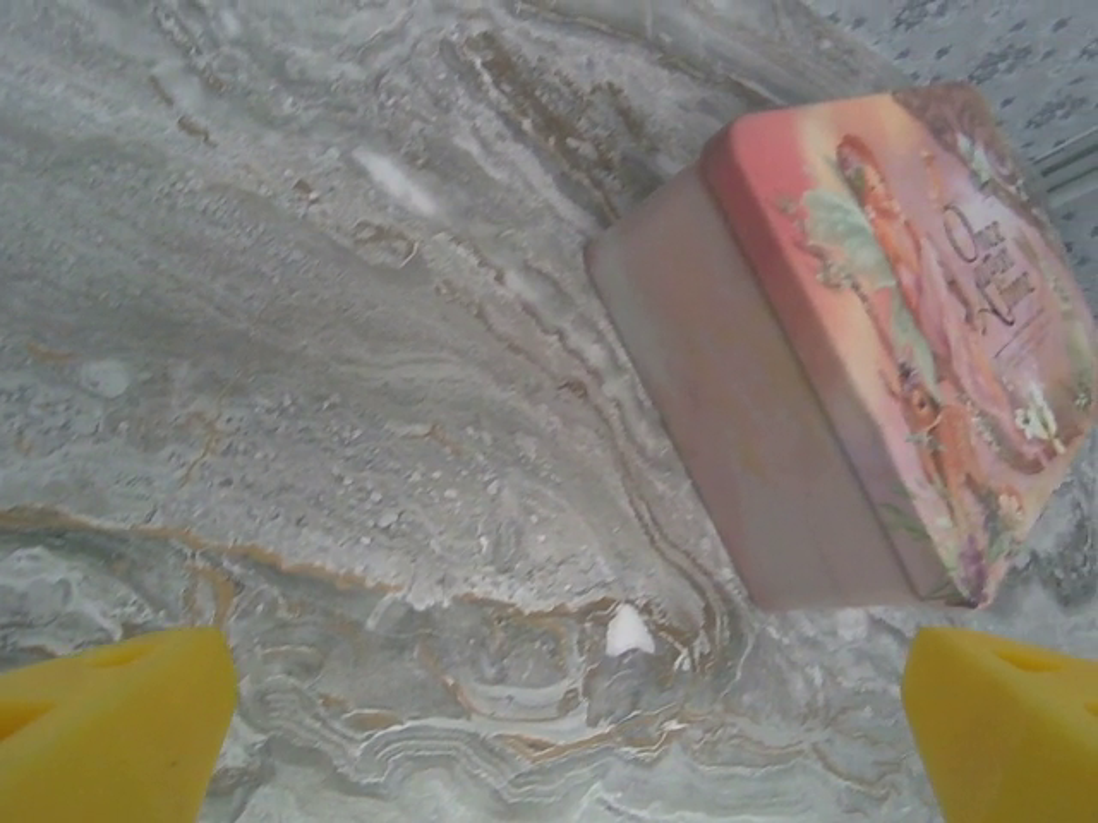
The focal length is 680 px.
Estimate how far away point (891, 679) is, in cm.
31.4
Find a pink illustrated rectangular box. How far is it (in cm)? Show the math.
Position in the image: (844, 300)
Opposite edges: (753, 116), (992, 594)
Apparent size = √((992 − 753)² + (594 − 116)²) = 534 px
Real size ≈ 17.5 cm
Depth = focal length × real size ÷ apparent size = 680 × 17.5 ÷ 534 = 22.3 cm
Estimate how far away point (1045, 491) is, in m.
0.265
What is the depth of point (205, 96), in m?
0.207
